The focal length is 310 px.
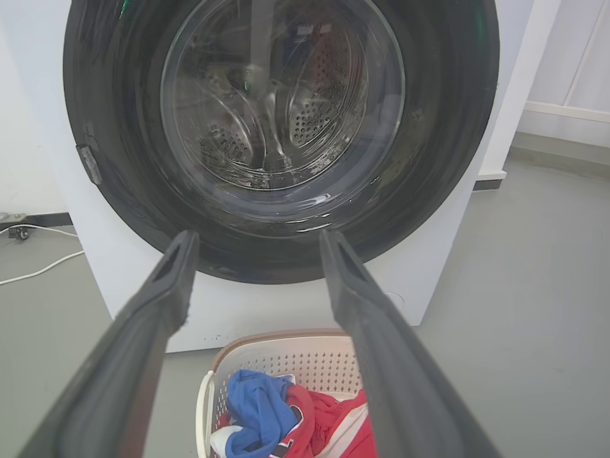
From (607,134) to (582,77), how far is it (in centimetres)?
29.2

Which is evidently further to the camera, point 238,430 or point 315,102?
point 315,102

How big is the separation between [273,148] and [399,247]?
10.63 inches

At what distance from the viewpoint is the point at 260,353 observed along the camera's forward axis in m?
0.51

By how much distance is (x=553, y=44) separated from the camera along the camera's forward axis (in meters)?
1.39

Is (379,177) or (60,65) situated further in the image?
(379,177)

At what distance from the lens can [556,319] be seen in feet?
2.52

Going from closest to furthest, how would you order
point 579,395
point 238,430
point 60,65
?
point 60,65 < point 238,430 < point 579,395

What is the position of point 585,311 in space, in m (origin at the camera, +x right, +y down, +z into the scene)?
(0.660, 0.194, 0.791)

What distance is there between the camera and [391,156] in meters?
0.43

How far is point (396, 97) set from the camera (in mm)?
408

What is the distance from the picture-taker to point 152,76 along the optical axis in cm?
32.9

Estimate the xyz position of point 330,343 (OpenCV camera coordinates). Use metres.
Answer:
(0.041, 0.191, 0.529)

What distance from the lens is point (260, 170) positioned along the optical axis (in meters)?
0.47

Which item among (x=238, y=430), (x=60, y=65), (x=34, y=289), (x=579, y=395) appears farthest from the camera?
(x=34, y=289)

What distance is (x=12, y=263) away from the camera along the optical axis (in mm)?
821

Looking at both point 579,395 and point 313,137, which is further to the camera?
point 579,395

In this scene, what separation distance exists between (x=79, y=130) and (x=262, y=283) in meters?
0.32

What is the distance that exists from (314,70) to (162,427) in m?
0.61

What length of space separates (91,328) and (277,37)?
0.72m

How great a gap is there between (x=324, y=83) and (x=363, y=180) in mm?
147

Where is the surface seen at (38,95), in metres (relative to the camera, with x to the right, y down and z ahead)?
(-0.300, -0.152, 0.304)

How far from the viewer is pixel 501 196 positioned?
4.108 ft
